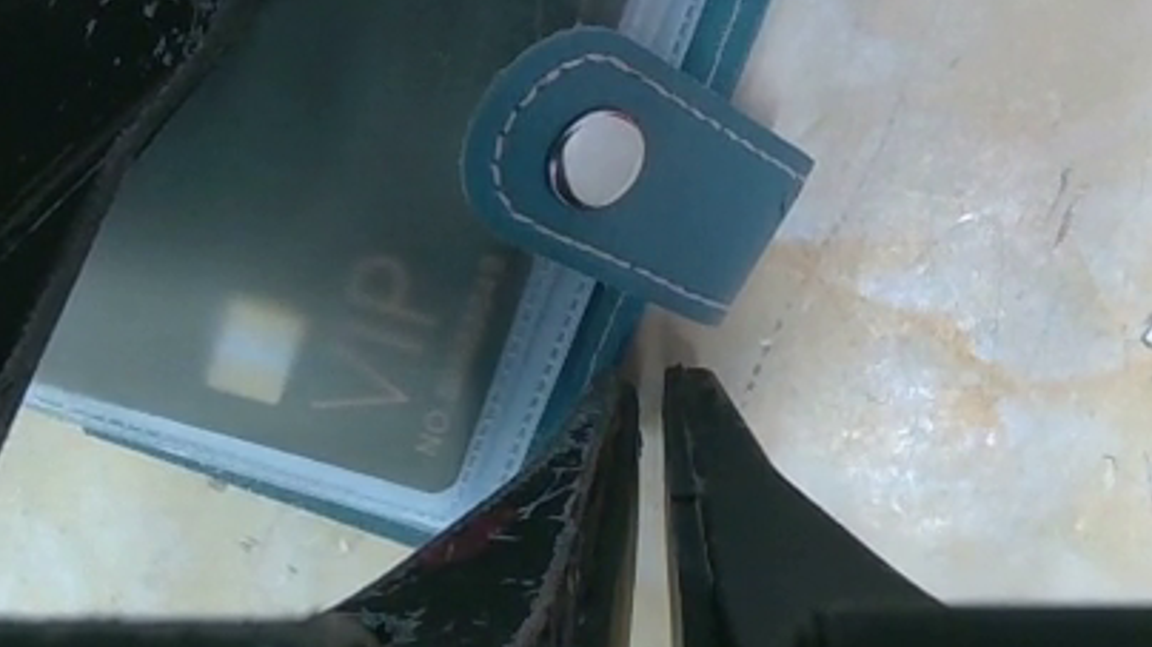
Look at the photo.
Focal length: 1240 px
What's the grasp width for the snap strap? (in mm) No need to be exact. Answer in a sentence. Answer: I'd put it at 23 mm.
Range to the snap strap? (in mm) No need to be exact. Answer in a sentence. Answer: It's about 128 mm away.
